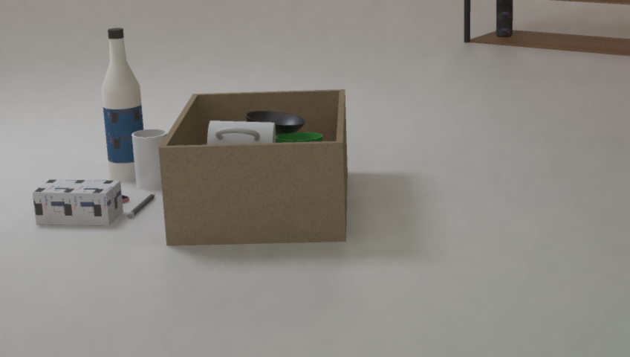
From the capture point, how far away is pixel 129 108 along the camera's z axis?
2.183 meters

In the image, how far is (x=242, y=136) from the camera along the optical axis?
1.902m

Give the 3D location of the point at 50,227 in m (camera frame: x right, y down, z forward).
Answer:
(-0.468, 0.088, 1.972)

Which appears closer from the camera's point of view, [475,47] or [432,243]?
[432,243]

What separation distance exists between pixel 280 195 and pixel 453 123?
85.4cm

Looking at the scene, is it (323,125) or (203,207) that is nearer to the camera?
(203,207)

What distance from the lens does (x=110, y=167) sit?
223.0 centimetres

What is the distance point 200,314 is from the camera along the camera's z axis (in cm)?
158.3

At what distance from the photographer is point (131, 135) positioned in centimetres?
219.8

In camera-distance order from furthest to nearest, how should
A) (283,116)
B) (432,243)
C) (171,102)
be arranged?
(171,102), (283,116), (432,243)

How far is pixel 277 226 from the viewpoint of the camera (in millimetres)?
1844

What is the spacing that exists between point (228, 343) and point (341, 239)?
411 millimetres

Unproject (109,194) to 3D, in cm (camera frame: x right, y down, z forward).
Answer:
(-36.3, 2.8, 196.9)

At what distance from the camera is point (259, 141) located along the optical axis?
1898mm

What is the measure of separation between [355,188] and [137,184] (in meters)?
0.427

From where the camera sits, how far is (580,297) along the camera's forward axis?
159.2 cm

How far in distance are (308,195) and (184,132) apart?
0.312 metres
